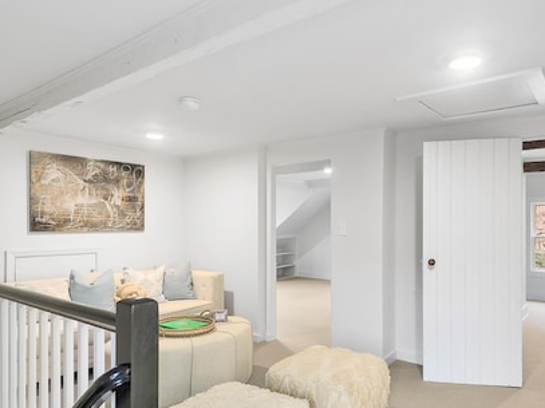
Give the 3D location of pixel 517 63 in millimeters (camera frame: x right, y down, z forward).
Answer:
(1315, -750, 2112)

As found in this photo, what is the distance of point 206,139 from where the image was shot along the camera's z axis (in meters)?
4.18

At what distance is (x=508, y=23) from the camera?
5.64 feet

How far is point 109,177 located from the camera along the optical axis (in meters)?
4.55

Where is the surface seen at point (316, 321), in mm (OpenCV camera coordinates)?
(598, 1580, 5228)

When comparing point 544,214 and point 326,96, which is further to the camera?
point 544,214

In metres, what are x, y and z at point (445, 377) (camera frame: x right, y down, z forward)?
(1.45, 1.47, 3.17)

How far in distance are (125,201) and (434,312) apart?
347cm

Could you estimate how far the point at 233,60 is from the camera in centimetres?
222

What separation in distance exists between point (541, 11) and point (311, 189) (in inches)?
255

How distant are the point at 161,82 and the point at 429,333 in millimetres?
2831

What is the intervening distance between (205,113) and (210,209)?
190 centimetres

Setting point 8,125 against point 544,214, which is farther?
point 544,214

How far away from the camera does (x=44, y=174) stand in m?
4.08

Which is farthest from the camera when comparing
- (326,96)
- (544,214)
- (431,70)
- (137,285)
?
(544,214)

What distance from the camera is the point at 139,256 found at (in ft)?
15.7

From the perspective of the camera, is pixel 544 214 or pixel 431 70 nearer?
pixel 431 70

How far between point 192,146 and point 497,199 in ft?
10.1

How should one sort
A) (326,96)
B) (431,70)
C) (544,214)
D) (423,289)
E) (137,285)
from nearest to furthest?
1. (431,70)
2. (326,96)
3. (423,289)
4. (137,285)
5. (544,214)

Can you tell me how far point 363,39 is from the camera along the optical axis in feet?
6.30

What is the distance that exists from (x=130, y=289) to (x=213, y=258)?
115 centimetres

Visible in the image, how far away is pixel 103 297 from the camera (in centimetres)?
371

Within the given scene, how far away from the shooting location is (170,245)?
5.11m
